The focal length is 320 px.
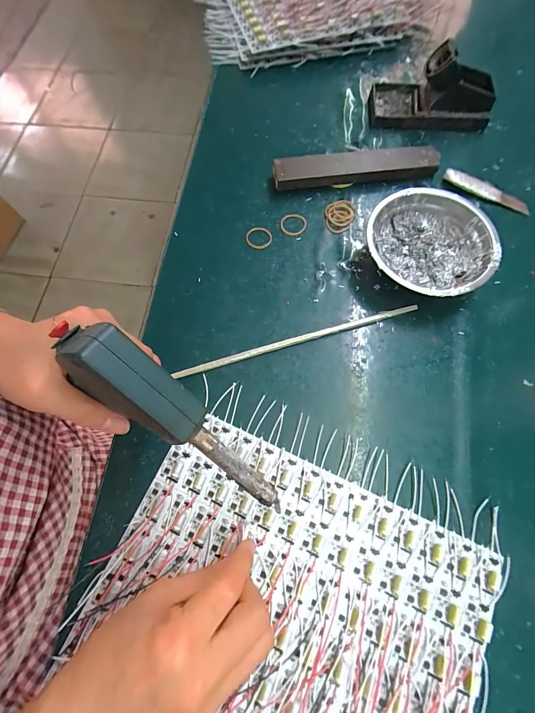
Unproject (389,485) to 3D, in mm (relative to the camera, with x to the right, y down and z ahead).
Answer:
(106, 112, 274)

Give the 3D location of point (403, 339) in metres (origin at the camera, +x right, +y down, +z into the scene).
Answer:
(0.139, -0.017, 0.320)

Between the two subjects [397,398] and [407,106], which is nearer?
[397,398]

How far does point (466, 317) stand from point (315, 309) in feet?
0.50

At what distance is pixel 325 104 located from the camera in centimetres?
42.0

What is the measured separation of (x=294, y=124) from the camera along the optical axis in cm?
41.8

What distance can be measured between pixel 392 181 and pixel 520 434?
305 millimetres

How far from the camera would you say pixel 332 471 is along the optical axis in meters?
0.28

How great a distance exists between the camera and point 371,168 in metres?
0.37

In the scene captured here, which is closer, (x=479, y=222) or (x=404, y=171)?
(x=479, y=222)

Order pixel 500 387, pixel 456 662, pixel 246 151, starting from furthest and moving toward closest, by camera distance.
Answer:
1. pixel 246 151
2. pixel 500 387
3. pixel 456 662

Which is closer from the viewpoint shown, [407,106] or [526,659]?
[526,659]

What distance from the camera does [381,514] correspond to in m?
0.27

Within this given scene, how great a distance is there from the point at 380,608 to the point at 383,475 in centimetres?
9.8

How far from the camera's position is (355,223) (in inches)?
14.35

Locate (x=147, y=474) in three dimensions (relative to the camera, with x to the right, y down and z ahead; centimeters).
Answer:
(-10.9, 10.7, 28.4)

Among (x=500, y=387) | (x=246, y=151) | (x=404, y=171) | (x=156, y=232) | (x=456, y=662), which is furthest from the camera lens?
(x=156, y=232)

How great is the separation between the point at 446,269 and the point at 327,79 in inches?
12.83

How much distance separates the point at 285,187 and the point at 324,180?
0.05 metres

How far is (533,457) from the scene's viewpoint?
0.28 m

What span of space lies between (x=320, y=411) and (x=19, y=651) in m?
0.32

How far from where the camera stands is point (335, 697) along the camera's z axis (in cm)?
22.7

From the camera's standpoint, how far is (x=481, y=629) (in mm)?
237
